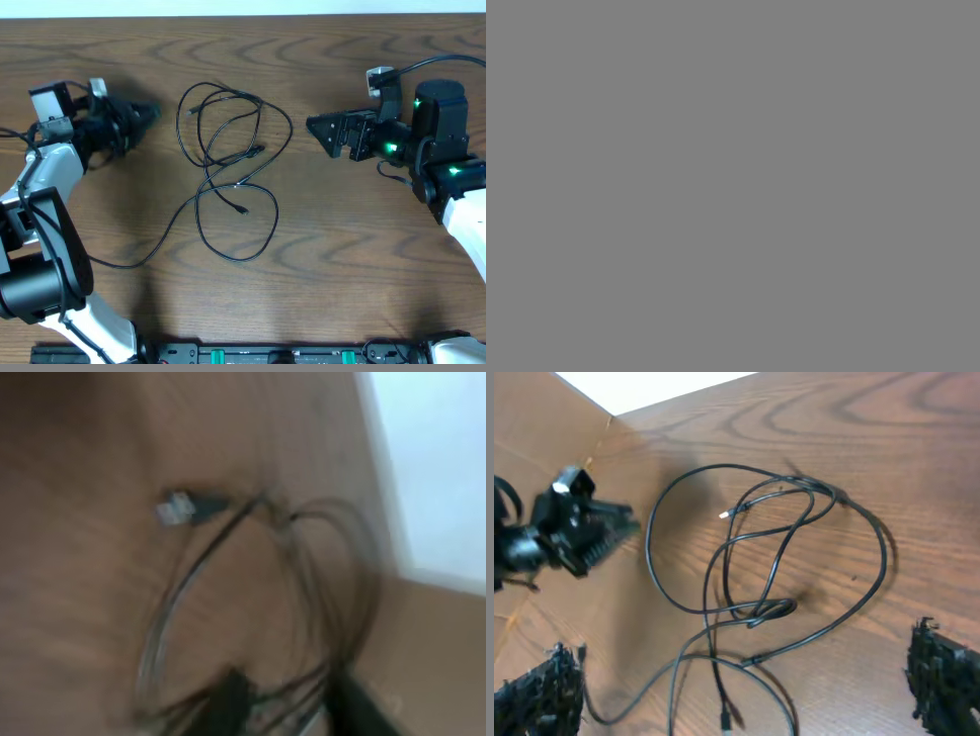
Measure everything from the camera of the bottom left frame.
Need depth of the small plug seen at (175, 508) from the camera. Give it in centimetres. 19.8
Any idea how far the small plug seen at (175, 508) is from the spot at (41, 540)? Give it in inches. 2.7
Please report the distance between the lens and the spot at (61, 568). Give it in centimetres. 15.5
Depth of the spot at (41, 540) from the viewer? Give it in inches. 5.7
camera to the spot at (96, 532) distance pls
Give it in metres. 0.164
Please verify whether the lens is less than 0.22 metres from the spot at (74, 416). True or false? true
